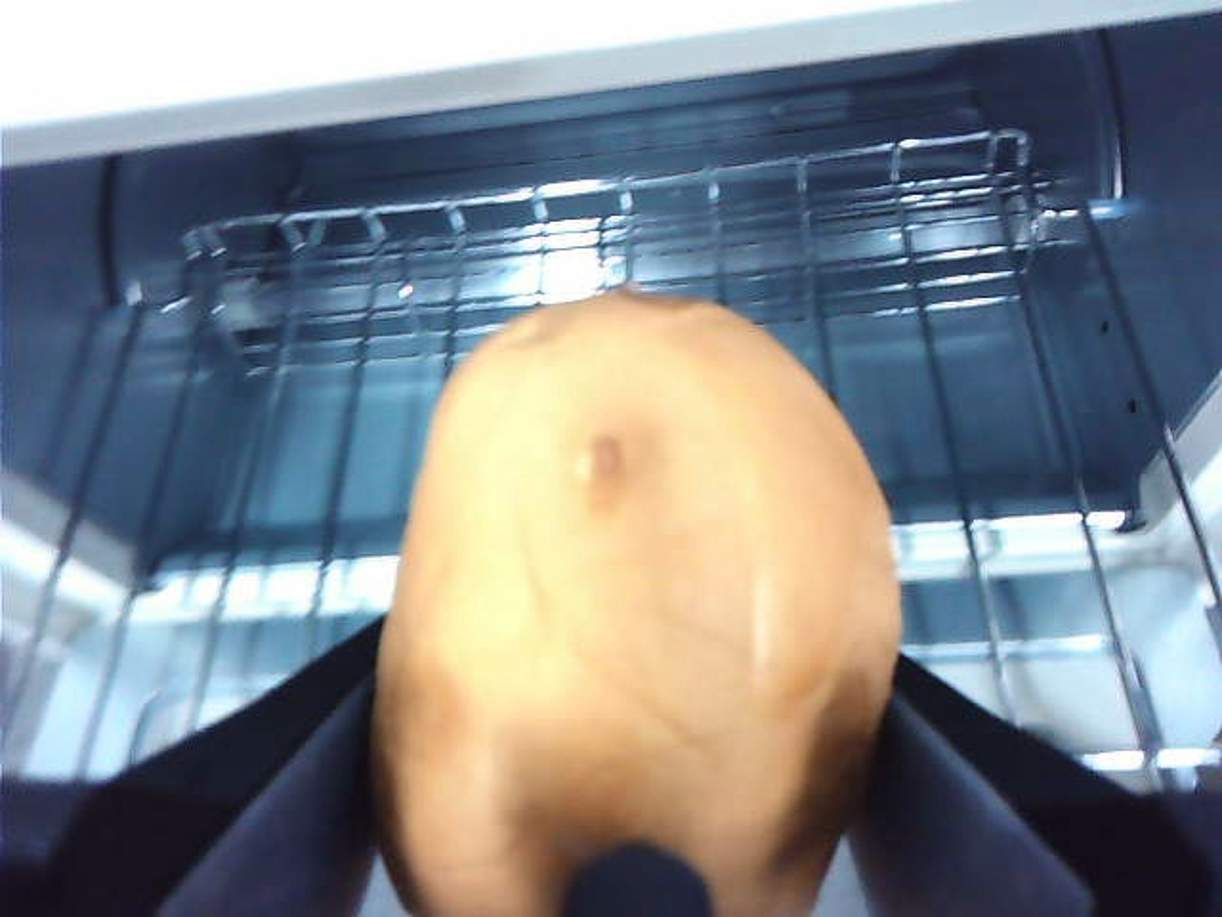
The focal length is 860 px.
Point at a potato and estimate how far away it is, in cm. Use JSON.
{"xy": [642, 635], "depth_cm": 7.7}
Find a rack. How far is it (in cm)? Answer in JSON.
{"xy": [919, 237], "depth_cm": 27.7}
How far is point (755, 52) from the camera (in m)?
0.085
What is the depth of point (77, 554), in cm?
21.0
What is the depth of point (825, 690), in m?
0.082
